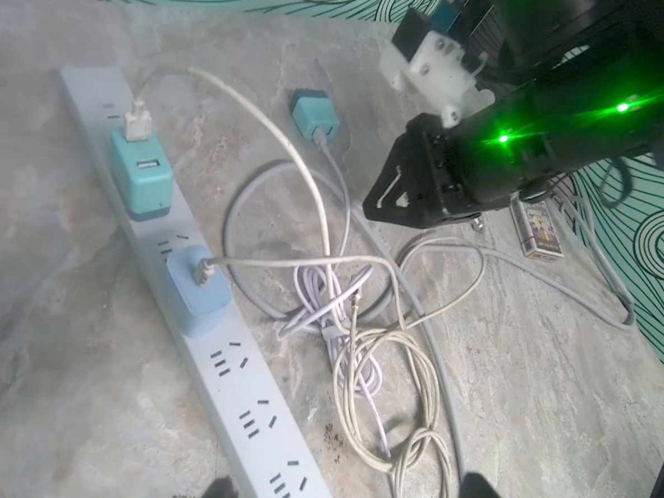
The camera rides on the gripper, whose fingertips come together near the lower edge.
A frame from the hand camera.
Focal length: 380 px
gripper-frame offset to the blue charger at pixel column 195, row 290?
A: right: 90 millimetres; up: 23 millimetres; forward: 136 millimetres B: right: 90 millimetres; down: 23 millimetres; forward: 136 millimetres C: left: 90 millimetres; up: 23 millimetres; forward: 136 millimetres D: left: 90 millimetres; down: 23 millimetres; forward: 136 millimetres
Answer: D: left: 90 millimetres; down: 23 millimetres; forward: 136 millimetres
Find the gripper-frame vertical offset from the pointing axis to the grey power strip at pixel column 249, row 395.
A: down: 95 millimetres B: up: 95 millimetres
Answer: A: down: 95 millimetres
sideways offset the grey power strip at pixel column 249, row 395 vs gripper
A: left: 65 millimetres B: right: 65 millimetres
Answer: A: left: 65 millimetres
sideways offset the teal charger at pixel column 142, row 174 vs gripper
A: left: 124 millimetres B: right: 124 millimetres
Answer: A: left: 124 millimetres
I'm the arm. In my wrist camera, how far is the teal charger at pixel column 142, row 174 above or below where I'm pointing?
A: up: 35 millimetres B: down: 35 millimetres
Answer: A: up: 35 millimetres
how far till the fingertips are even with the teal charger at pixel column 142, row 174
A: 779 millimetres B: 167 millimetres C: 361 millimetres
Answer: B: 167 millimetres
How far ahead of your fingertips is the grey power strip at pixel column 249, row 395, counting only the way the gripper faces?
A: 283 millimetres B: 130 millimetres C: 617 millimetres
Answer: B: 130 millimetres
